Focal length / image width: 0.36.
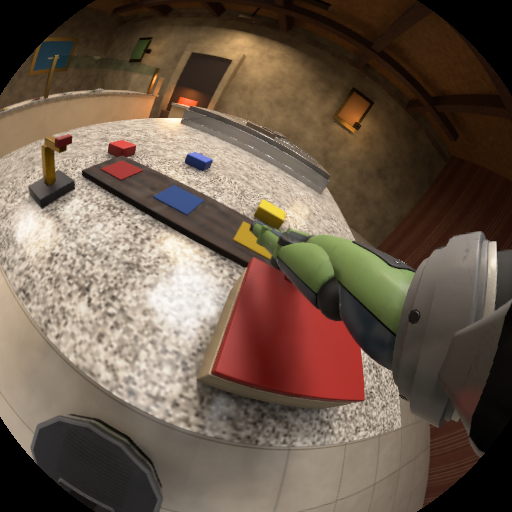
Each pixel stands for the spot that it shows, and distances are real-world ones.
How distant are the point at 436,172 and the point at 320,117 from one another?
3924 millimetres

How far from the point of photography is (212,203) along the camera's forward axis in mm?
381

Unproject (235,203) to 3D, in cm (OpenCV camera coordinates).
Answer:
(-5.4, -13.7, 46.1)

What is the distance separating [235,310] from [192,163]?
51.1cm

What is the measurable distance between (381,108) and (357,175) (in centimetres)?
207.9

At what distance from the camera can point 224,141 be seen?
0.977 metres

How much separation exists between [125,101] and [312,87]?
4.200 metres

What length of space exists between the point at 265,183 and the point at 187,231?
49.9 centimetres

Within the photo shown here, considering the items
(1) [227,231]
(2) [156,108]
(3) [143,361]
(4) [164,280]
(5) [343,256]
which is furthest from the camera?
(2) [156,108]

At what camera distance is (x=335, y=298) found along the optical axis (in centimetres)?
7.2

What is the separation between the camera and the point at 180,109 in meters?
2.735

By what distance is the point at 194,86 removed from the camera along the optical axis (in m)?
3.067

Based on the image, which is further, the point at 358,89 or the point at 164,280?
the point at 358,89

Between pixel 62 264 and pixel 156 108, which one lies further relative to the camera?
pixel 156 108

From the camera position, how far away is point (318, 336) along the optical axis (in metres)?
0.178

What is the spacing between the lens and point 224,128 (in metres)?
0.938

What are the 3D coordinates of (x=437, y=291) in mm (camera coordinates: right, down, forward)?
(44, 9, 28)

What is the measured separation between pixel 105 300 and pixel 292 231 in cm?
23.0

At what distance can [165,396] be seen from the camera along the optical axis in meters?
0.131

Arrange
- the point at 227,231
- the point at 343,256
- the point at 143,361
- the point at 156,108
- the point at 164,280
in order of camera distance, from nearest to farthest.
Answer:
the point at 343,256 < the point at 143,361 < the point at 164,280 < the point at 227,231 < the point at 156,108

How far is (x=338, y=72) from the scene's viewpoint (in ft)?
8.019

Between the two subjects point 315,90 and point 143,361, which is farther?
point 315,90

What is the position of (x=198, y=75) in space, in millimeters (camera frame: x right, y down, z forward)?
(-1474, -4627, 2854)
